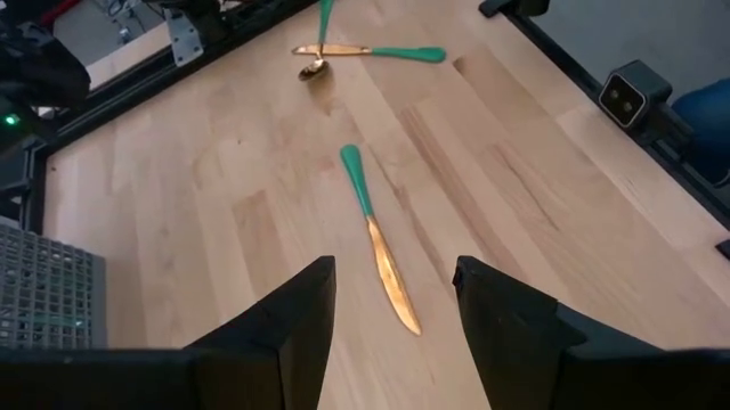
To bring the tool in line with the teal handle at (348, 153), nudge it left.
In the camera picture, the vertical way to aim at the knife at (391, 279) is down.
Moving straight along its axis, the tool tip reaches the level of the teal handle at (348, 153) after 34 cm.
Along the tool axis, the knife at (391, 279) sits beyond the tool tip by 22 cm.
